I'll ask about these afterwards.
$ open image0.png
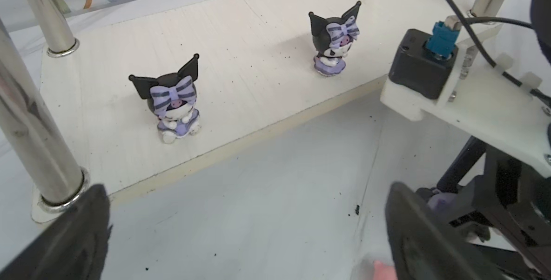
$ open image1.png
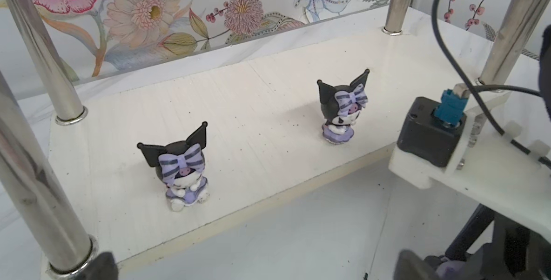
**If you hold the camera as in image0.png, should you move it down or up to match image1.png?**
Up.

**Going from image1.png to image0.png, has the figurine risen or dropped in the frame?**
Risen.

